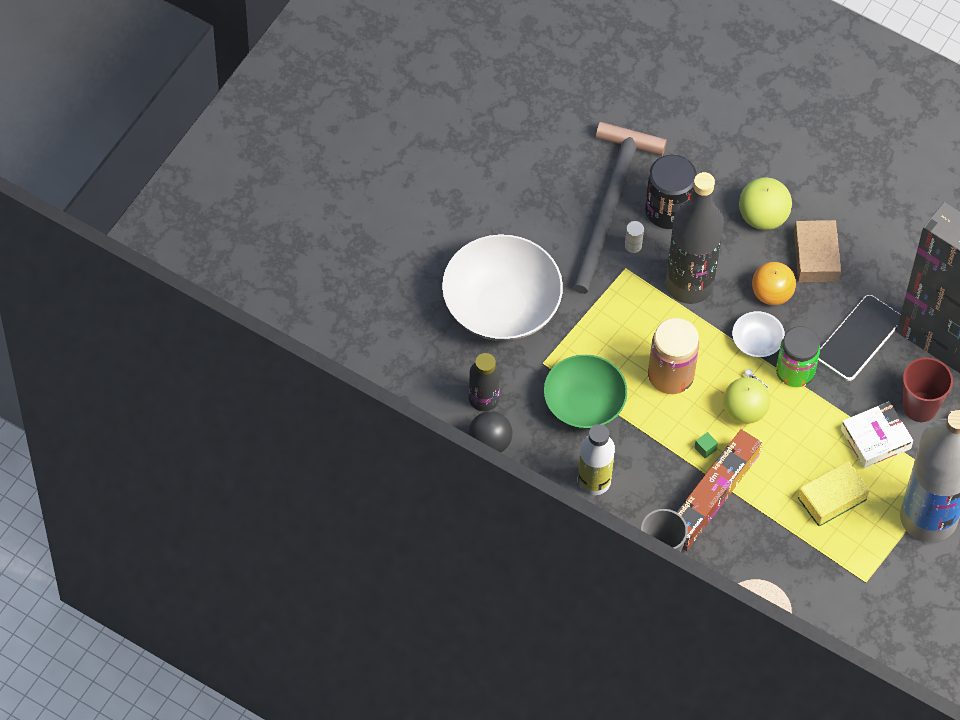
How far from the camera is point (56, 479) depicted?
560.3cm

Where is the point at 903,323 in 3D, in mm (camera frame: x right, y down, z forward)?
(653, -56, 5284)

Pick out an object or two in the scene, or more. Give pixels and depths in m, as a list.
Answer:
- hammer [612, 193]: 5.400 m
- cylinder [634, 237]: 5.336 m

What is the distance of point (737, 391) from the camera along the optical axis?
518.7cm

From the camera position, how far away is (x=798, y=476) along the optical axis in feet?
17.029

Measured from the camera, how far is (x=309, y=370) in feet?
15.467

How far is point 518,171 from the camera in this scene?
544.7cm

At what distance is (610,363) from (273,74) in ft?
2.506

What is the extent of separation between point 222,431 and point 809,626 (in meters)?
1.007

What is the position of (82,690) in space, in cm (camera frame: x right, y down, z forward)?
(-69.5, 57.8, 599.2)

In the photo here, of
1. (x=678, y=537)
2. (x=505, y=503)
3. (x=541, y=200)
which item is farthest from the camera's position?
(x=541, y=200)

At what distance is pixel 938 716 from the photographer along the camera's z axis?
447.7 cm

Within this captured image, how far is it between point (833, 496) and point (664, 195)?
0.550 metres

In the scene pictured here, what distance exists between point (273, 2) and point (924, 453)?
1.802 meters

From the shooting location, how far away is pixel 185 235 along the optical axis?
5.378 meters

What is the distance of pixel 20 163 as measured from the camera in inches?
228.63

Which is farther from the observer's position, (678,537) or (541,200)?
(541,200)
